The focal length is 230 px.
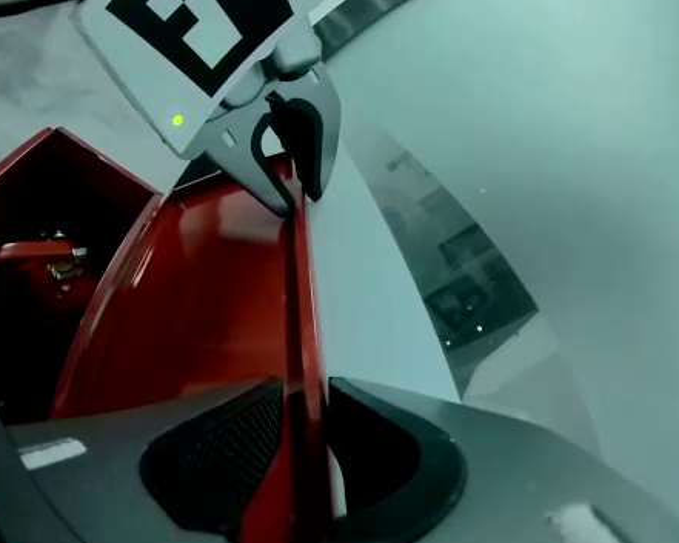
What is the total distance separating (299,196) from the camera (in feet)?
0.607

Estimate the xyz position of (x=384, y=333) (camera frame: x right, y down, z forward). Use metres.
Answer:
(0.025, 0.034, 0.126)

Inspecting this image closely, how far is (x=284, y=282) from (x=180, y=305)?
80 mm

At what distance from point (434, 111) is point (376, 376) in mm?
217

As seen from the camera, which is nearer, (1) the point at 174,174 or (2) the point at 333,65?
(2) the point at 333,65

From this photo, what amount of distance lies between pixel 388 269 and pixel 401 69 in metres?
0.302

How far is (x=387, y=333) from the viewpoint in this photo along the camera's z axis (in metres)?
0.125

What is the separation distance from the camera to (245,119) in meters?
0.113

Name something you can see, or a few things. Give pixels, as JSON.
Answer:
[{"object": "extinguisher valve", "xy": [48, 263]}]

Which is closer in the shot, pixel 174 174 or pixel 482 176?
pixel 482 176

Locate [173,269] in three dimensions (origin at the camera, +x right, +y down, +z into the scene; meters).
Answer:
(-0.140, -0.001, 0.166)

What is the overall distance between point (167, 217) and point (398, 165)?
0.263 metres

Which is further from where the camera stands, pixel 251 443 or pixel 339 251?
pixel 339 251

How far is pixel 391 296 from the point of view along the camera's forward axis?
0.135m

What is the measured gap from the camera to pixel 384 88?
10.33 inches

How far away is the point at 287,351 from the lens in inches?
4.83

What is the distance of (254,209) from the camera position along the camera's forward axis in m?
0.188

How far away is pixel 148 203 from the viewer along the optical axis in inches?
8.96
